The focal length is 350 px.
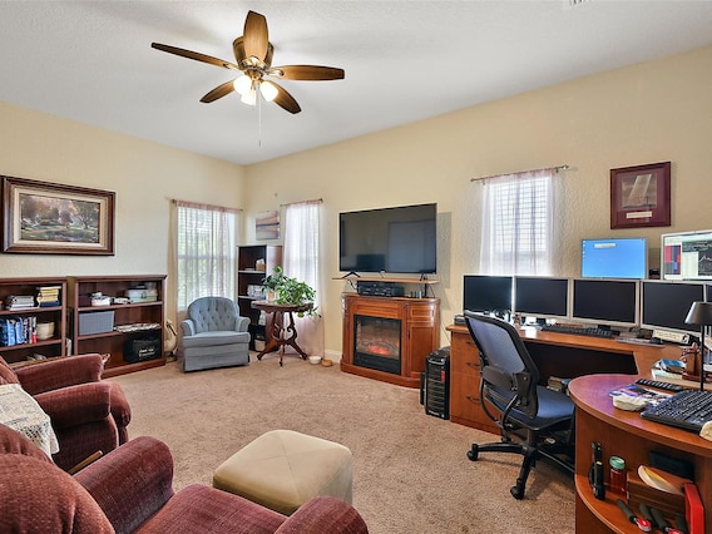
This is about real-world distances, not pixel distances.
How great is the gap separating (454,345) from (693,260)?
1.59 metres

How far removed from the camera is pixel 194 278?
495 centimetres

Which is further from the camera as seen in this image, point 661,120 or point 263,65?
point 661,120

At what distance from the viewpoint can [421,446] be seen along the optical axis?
2499 millimetres

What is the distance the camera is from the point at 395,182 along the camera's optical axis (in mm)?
4146

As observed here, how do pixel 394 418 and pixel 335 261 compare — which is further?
pixel 335 261

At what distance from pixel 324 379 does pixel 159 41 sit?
3.37 m

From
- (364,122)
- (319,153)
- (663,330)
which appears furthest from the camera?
(319,153)

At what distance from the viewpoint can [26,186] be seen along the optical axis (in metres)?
3.44

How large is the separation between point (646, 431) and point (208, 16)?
3026 millimetres

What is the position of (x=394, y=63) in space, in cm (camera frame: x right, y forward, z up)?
(29, 279, 160)

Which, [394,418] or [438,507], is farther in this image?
[394,418]

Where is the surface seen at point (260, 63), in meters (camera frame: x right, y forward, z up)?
(-0.63, 2.29, 1.34)

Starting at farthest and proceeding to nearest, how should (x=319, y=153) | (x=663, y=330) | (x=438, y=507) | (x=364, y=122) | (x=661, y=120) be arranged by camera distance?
1. (x=319, y=153)
2. (x=364, y=122)
3. (x=661, y=120)
4. (x=663, y=330)
5. (x=438, y=507)

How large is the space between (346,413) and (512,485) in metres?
1.35

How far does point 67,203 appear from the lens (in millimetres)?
3739

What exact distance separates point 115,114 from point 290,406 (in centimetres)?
351

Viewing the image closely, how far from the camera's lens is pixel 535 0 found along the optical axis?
2.17m

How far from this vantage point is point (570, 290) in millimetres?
2747

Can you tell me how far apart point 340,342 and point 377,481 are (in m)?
2.55

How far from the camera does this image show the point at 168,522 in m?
1.05

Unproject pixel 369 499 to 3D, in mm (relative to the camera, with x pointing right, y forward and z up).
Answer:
(67, 1933, -1266)

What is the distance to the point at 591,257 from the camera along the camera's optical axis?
286 cm
